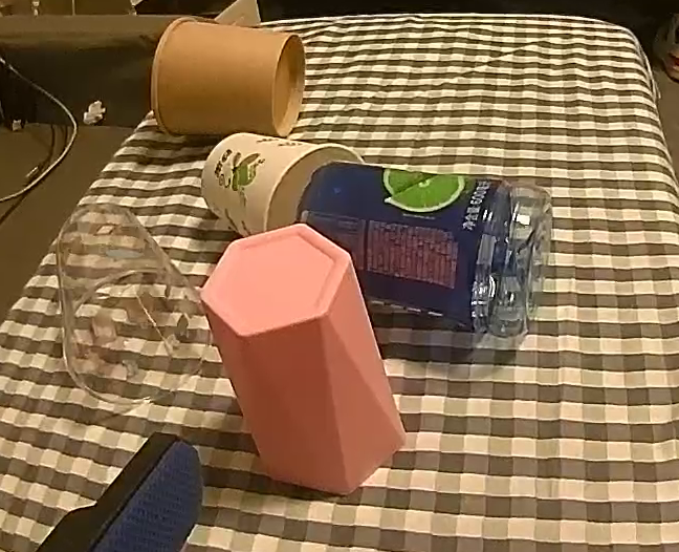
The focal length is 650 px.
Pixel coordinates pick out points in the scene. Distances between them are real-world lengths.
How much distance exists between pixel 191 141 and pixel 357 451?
12.04 inches

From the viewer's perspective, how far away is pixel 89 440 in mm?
296

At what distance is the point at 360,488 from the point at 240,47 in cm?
29.0

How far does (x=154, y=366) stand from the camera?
324 millimetres

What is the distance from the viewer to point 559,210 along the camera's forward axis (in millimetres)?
352

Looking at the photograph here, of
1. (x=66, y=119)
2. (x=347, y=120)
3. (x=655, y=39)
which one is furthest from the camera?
(x=655, y=39)

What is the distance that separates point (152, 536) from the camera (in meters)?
0.089

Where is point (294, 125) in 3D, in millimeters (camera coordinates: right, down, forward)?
(-34, -108, 461)

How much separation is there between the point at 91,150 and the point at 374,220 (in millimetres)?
752

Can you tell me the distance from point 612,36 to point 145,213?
0.406m

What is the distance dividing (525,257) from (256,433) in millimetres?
132

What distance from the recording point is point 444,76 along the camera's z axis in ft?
1.581

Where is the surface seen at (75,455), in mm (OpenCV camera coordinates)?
(-132, 86, 291)

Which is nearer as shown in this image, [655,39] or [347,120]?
[347,120]

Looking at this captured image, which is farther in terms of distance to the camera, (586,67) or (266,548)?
(586,67)

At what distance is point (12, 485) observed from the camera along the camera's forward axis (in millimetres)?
284

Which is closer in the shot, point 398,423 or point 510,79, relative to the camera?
point 398,423

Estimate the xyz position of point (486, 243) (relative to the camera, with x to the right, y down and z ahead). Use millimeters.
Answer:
(60, -13, 259)

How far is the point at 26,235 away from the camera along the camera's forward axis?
0.789 m

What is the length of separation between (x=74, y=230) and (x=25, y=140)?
0.679m

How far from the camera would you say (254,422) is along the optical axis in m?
0.244

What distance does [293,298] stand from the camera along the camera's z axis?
0.689 ft

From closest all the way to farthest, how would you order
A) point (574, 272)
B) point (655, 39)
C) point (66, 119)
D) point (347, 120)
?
point (574, 272) < point (347, 120) < point (66, 119) < point (655, 39)
